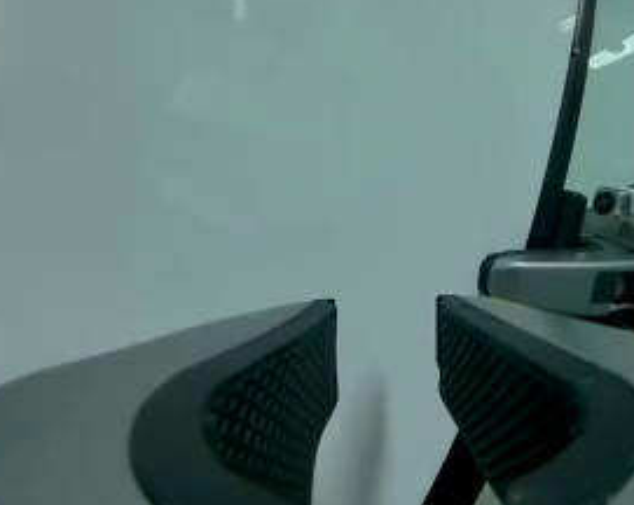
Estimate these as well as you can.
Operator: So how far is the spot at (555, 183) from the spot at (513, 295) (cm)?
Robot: 8.0 centimeters
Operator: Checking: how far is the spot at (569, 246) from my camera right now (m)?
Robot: 0.213 meters
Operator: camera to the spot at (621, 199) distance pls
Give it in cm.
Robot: 20.1 centimeters
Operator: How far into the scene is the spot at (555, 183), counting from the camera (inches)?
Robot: 7.7 inches
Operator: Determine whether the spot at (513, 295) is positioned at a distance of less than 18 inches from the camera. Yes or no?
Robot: yes
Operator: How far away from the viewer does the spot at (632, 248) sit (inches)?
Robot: 7.3 inches
